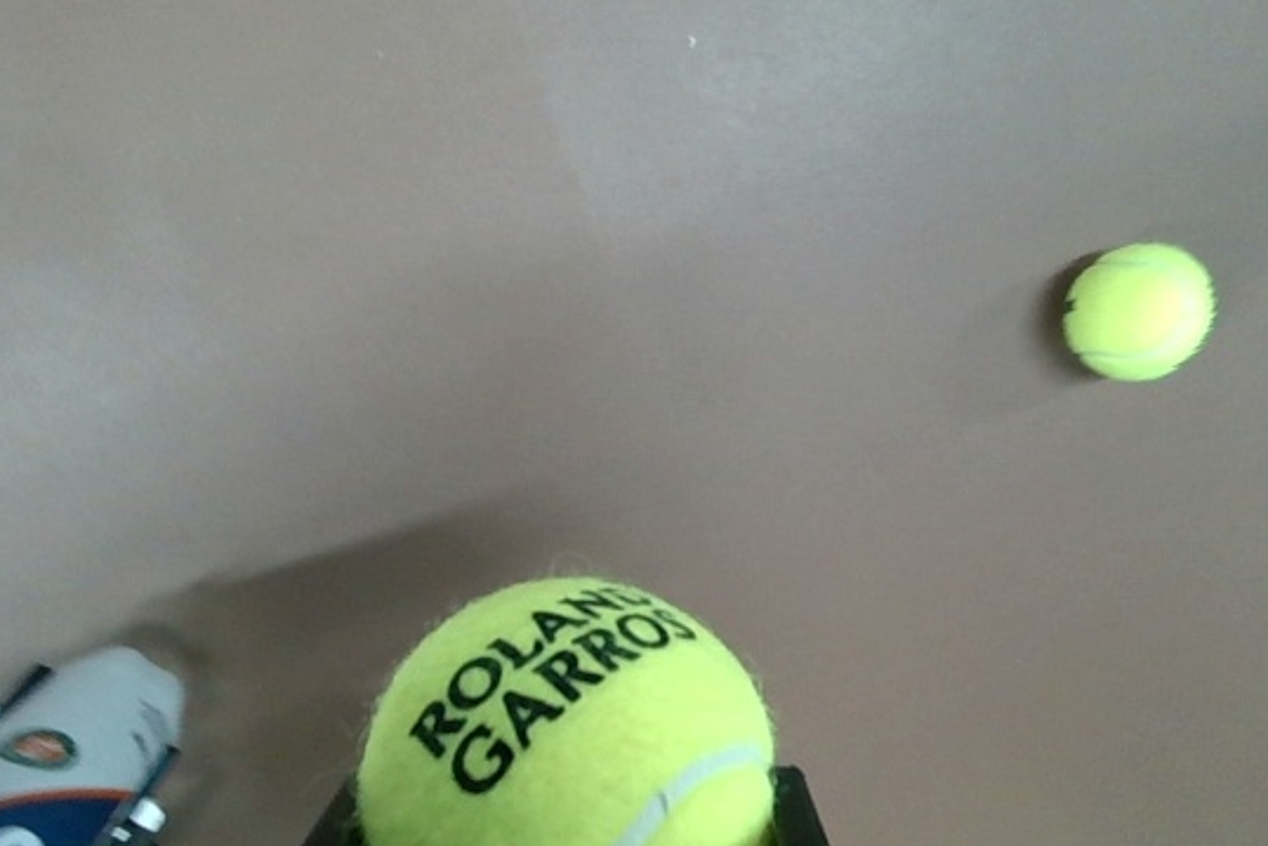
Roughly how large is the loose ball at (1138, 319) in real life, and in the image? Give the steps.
Actual size ≈ 6.8 cm
Edges: (1138, 243), (1138, 382)
Size in the image = 382 - 243 = 139 px
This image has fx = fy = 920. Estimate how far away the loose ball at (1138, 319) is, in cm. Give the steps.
Distance from the camera = focal length * actual size / size in the image = 920 * 6.8 / 139 = 45.0 cm
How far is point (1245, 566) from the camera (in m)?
0.537
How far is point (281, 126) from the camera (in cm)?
45.6
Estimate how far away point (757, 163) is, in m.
0.466
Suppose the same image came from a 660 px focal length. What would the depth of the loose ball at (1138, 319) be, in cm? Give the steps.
Distance from the camera = focal length * actual size / size in the image = 660 * 6.8 / 139 = 32.3 cm
